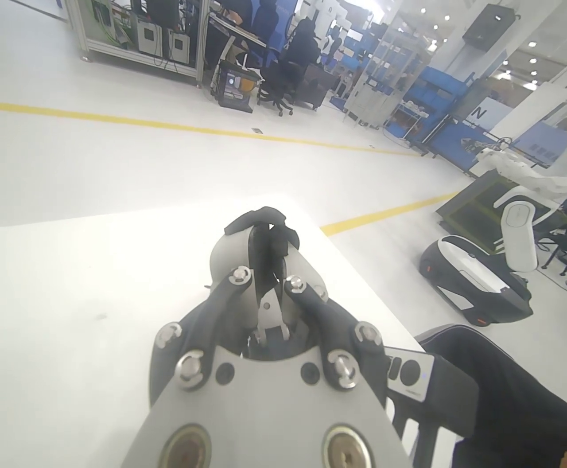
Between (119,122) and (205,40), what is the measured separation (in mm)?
1617

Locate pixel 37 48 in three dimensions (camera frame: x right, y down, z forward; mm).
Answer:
(-2228, -1742, 1871)

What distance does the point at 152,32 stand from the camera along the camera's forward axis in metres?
2.118

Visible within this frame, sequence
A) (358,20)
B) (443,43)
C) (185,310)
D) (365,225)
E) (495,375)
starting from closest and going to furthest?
1. (185,310)
2. (495,375)
3. (365,225)
4. (443,43)
5. (358,20)

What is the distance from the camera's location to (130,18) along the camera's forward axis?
82.04 inches

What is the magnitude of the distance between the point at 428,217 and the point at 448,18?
604.2 cm

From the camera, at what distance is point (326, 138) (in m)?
3.363

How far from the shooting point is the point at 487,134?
18.720 feet

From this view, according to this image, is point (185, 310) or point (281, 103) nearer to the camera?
point (185, 310)

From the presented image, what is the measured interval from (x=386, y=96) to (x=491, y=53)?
2701 millimetres

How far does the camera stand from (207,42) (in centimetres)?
242.8

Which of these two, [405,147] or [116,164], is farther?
[405,147]

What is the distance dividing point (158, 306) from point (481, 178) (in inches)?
135.33

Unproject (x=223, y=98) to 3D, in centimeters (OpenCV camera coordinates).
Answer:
(-63.1, -170.1, 251.3)

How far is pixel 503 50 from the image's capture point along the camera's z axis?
14.878 feet

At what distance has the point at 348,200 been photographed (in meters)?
2.231

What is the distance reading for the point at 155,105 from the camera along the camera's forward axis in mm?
1988

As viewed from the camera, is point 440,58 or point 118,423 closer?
point 118,423

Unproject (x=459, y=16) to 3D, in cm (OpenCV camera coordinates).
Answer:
(460.8, -532.1, 487.2)

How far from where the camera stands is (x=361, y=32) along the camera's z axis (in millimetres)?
5697

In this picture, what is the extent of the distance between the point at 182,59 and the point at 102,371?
10.721 feet

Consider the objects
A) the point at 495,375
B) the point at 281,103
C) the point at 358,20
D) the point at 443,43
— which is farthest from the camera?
the point at 358,20

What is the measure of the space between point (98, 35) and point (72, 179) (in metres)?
1.980
